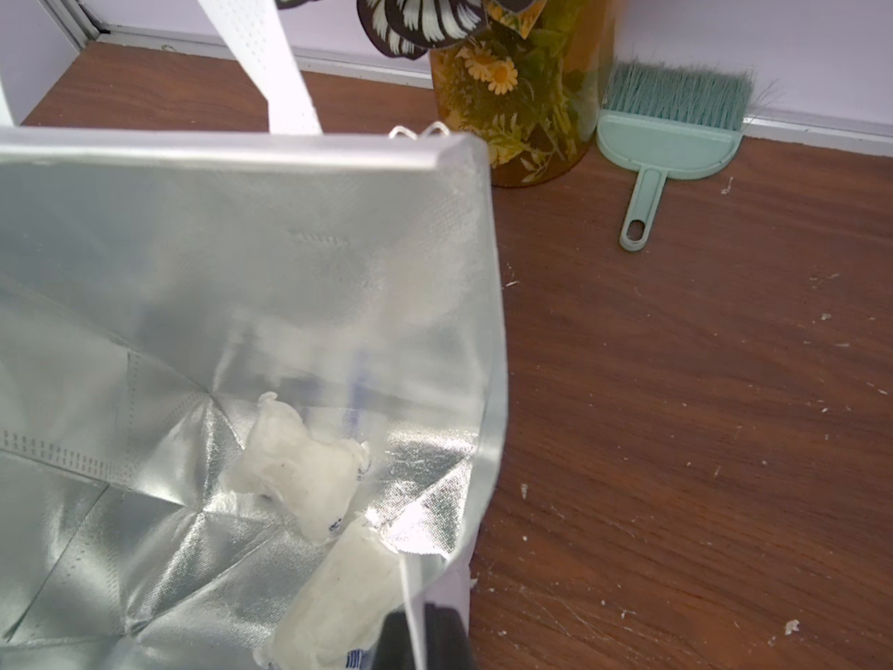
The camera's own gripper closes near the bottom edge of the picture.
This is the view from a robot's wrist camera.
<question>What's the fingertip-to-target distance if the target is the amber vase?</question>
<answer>36.6 cm</answer>
